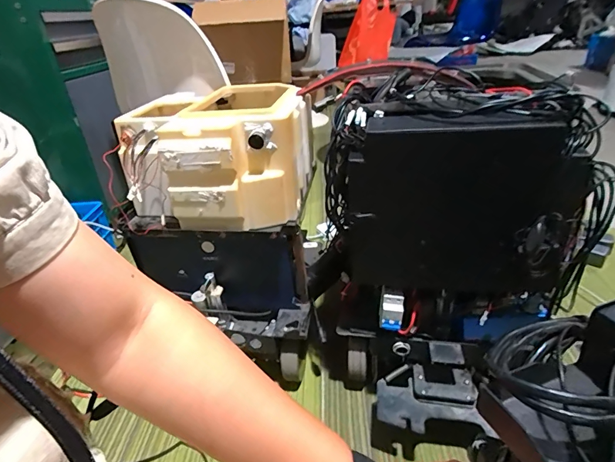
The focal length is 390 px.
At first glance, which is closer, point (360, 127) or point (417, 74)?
point (360, 127)

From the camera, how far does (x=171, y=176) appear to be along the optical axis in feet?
2.335

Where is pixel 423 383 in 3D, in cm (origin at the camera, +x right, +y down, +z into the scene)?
(21.6, 28.6, 75.4)

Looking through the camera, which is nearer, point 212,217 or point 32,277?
point 32,277

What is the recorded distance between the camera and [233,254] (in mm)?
840

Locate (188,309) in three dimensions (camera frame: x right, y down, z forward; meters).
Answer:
(-0.088, 0.058, 0.285)

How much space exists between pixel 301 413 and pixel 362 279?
1.599ft

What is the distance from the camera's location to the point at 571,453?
0.692 ft

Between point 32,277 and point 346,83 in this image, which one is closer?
point 32,277

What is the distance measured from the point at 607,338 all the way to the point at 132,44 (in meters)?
1.256

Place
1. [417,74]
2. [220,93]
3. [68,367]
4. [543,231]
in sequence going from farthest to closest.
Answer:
1. [220,93]
2. [417,74]
3. [543,231]
4. [68,367]

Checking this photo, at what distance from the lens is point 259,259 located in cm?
83.8

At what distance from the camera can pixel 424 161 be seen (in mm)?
612

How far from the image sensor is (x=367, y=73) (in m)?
0.799

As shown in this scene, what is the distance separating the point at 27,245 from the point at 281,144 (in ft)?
1.827

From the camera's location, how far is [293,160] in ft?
2.424

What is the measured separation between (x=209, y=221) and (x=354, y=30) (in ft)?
3.709

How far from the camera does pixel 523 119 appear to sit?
540 millimetres

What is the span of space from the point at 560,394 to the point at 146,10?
124.0cm

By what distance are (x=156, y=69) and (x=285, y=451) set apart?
1.143 metres

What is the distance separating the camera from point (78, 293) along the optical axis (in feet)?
0.744

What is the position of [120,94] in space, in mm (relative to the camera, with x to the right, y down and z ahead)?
(-590, -430, 1195)

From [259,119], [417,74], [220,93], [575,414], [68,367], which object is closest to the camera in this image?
[575,414]
